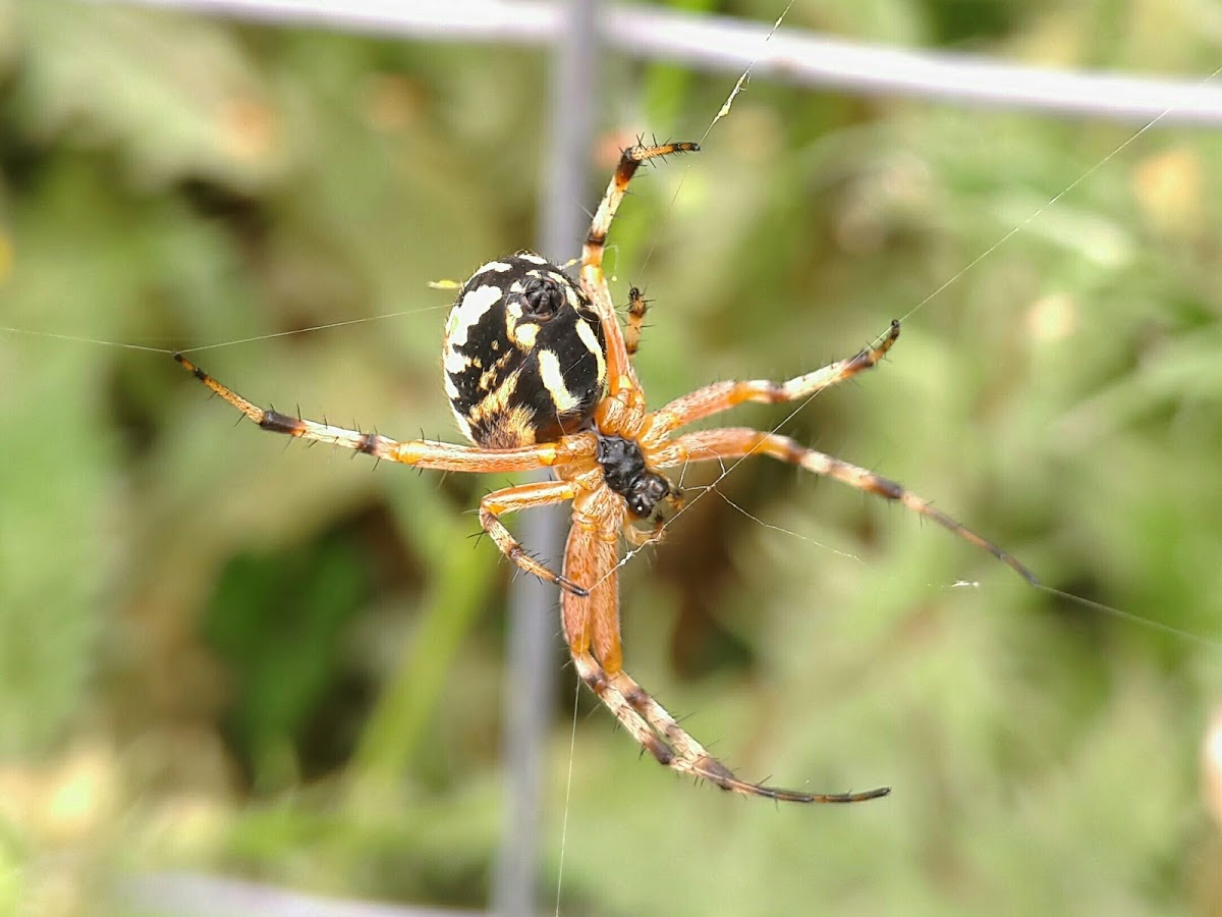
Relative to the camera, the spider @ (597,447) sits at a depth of 9.1cm.
